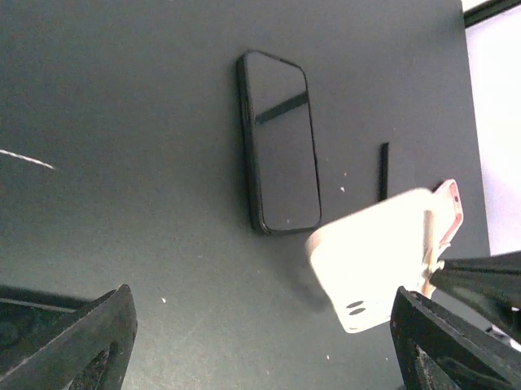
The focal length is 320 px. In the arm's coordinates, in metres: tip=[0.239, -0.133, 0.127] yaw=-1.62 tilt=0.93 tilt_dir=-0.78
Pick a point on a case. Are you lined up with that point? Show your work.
Case: at (382, 260)
Going straight down, the gripper lands at: (127, 284)
Error right in the image ≈ 0.145 m
Error up in the image ≈ 0.014 m
Image right, in the arm's axes = (cos(yaw), sin(yaw)) = (cos(-1.62), sin(-1.62)) = (-0.049, -0.999)
Image up, in the arm's axes = (-sin(yaw), cos(yaw)) = (0.999, -0.049)
Move = error right * image right + error up * image up = 0.145 * (-0.049, -0.999) + 0.014 * (0.999, -0.049) = (0.007, -0.146) m
Target = tip + move = (0.239, -0.133) + (0.007, -0.146) = (0.246, -0.279) m
Length of the move = sqrt(0.007^2 + (-0.146)^2) = 0.146 m
Lined up (within 0.02 m)? 0.146 >= 0.02, so no
